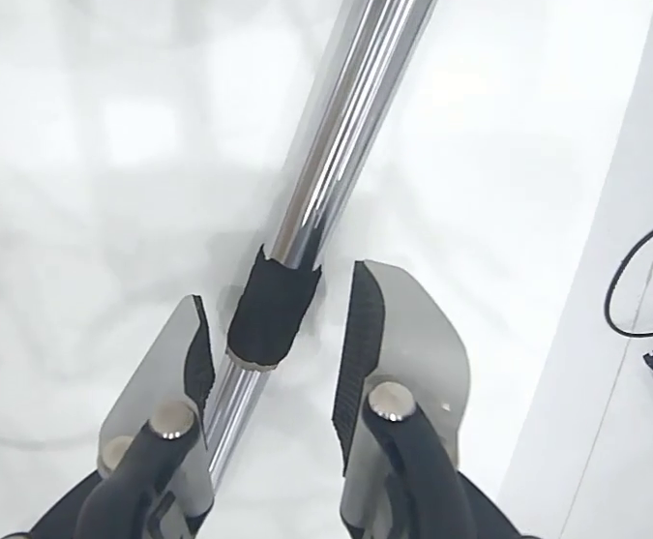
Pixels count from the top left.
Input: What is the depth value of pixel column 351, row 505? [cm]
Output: Roughly 8 cm.
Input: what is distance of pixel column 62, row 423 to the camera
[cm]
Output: Roughly 17 cm.
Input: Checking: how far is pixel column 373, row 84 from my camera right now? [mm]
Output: Roughly 106 mm.
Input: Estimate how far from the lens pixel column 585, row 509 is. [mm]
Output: Roughly 1126 mm.
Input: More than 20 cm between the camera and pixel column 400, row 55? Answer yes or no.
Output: No.
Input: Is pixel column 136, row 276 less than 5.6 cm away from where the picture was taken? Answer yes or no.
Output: No.
